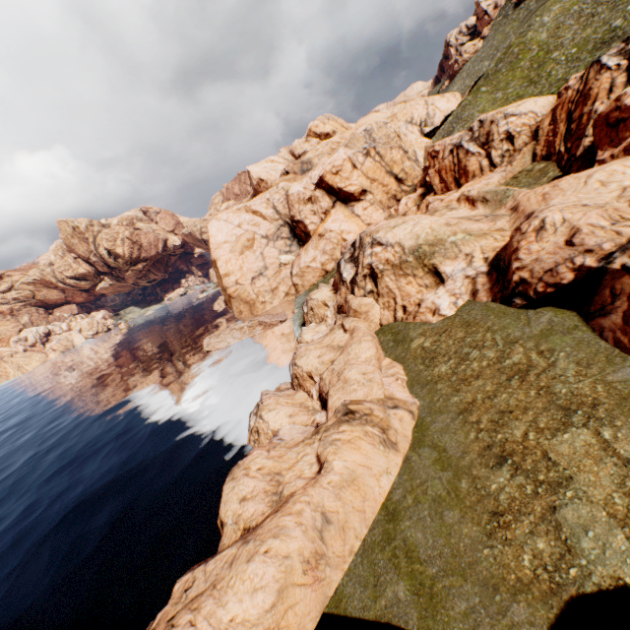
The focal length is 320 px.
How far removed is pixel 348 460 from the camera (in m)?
12.5

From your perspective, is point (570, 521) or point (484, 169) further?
point (484, 169)

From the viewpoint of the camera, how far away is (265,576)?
8.55 m

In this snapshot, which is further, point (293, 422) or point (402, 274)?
point (402, 274)

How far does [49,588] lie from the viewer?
1777cm

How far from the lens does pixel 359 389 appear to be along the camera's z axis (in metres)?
17.8

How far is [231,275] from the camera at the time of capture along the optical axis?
62.8 metres

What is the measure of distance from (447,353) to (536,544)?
1032 cm

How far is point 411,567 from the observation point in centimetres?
1059

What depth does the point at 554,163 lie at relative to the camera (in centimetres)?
3042

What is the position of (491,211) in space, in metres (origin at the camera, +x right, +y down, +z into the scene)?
(16.96, -9.97, 30.23)

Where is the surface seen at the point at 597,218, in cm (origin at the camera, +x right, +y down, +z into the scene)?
(1308, -450, 1461)

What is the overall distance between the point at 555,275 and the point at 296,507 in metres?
15.7

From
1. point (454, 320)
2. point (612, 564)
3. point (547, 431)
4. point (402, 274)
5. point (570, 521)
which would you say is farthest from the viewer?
point (402, 274)

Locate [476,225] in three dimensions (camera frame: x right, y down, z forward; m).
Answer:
(12.80, -7.04, 24.91)

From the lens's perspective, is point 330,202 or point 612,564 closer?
point 612,564

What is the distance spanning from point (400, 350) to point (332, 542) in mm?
13829

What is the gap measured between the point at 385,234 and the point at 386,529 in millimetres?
20653

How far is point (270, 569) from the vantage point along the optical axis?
866 centimetres

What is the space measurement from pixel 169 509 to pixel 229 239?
53.9 m

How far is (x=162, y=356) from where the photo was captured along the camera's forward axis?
56375 millimetres

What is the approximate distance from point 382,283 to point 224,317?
47163 millimetres

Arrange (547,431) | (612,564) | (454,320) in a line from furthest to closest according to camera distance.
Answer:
(454,320), (547,431), (612,564)
